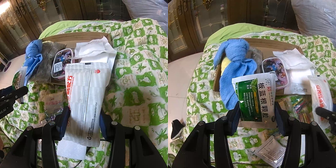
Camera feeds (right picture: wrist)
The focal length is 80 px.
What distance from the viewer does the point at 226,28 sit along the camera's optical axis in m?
0.32

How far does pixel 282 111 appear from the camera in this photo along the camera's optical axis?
3.44 inches

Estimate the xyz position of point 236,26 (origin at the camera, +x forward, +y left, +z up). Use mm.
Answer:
(316, 80, 281)

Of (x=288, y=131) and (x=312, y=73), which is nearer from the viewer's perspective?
(x=288, y=131)

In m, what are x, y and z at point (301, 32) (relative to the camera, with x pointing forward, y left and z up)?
(0.450, -0.387, 0.419)

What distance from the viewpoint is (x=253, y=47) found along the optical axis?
0.23 m

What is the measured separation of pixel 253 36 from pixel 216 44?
0.593 feet

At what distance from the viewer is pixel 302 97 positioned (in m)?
0.20

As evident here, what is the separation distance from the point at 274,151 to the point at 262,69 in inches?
8.84

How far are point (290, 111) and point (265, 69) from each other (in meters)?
0.14

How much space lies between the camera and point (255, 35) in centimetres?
31.5

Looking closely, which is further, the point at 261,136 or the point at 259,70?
the point at 259,70

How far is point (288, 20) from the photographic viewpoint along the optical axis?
2.329ft

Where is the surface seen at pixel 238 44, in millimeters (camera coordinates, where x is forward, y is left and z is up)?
(157, 32, 86)

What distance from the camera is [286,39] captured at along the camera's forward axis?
0.32 metres

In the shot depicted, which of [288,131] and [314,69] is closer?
[288,131]

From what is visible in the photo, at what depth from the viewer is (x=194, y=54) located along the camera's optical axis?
1.01 metres

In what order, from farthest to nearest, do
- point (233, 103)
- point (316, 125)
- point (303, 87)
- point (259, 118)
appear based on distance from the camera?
point (303, 87) > point (233, 103) > point (259, 118) > point (316, 125)

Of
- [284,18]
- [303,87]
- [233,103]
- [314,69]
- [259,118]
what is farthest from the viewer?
[284,18]

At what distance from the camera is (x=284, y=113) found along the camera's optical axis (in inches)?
3.28

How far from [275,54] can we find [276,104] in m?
0.23

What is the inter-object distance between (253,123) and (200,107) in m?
0.16

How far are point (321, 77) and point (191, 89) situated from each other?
371mm
